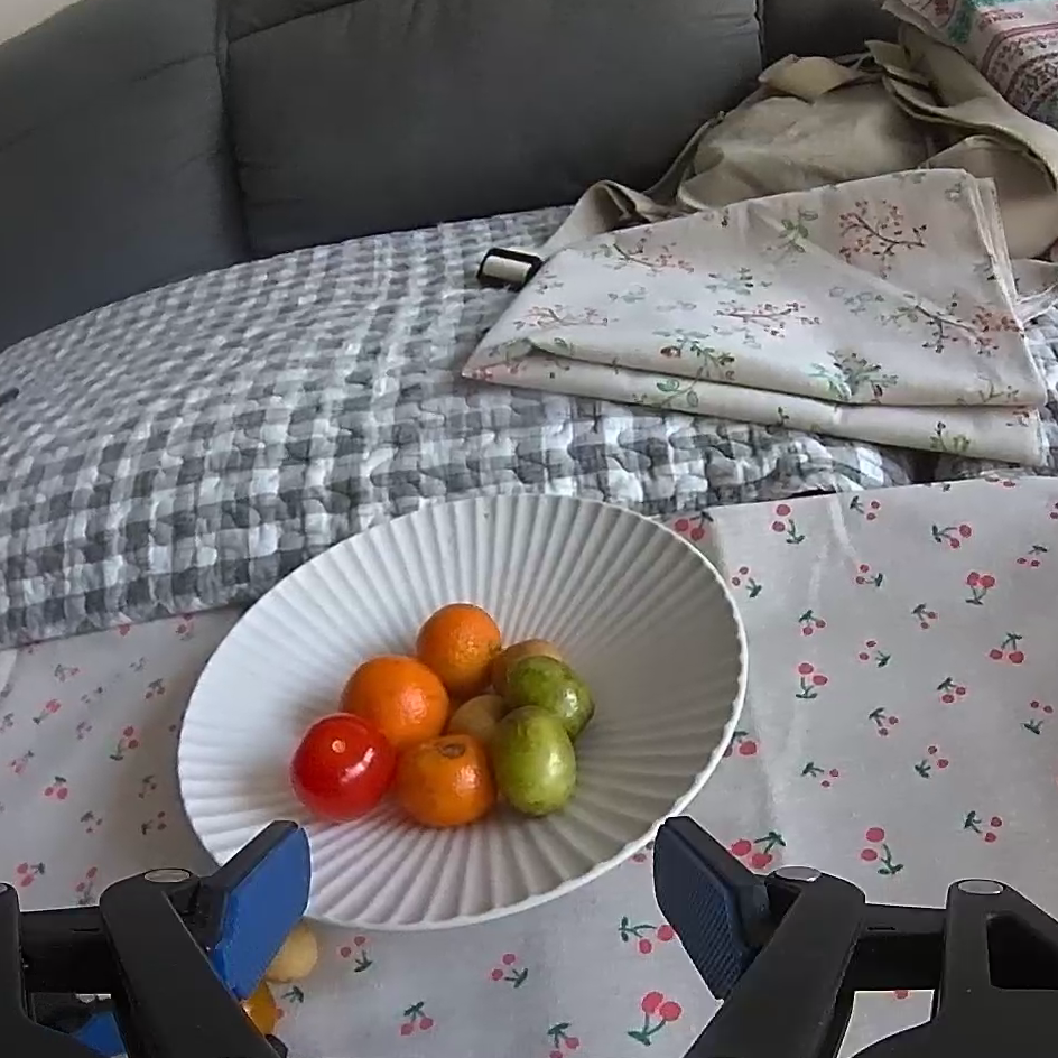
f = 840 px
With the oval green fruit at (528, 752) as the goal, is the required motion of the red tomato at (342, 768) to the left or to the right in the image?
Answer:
right
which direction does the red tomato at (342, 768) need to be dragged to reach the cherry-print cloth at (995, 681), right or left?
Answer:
right
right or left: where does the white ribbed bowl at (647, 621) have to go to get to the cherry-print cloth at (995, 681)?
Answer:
right
